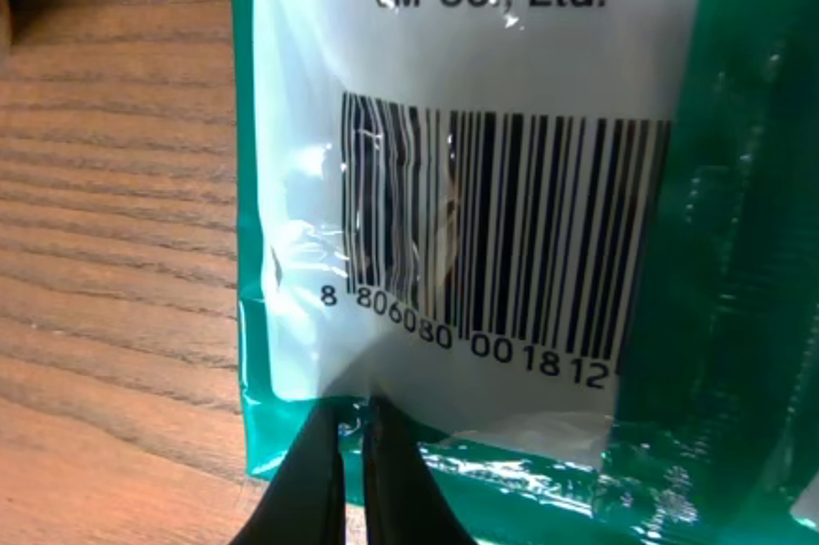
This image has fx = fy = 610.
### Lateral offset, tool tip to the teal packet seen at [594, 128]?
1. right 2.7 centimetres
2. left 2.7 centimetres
1

